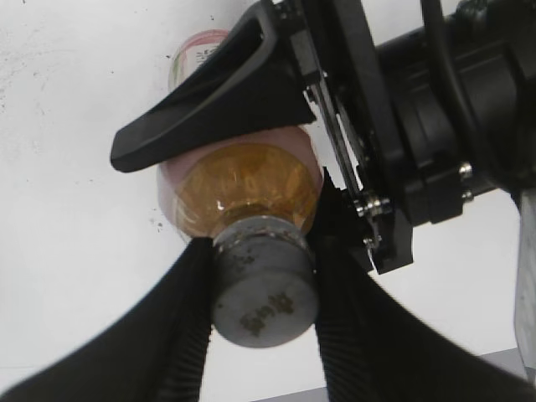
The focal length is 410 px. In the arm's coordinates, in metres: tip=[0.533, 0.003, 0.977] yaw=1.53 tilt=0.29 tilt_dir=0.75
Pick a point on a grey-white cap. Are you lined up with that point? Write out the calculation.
Grey-white cap: at (265, 294)
Going straight down, the gripper lands at: (265, 271)
Error right in the image ≈ -0.004 m
Error up in the image ≈ 0.013 m (as if seen from straight overhead; perspective puts the point's pixel below the landing spot)
Image right, in the arm's axes = (cos(yaw), sin(yaw)) = (cos(1.53), sin(1.53)) = (0.041, 0.999)
Image up, in the arm's axes = (-sin(yaw), cos(yaw)) = (-0.999, 0.041)
Move = error right × image right + error up × image up = -0.004 × (0.041, 0.999) + 0.013 × (-0.999, 0.041) = (-0.013, -0.003) m
New position = tip + move = (0.533, 0.003) + (-0.013, -0.003) = (0.520, 0.000) m
Distance to move = √((-0.013)² + (-0.003)²) = 0.013 m
Lined up (within 0.02 m)? 0.013 < 0.02, so yes
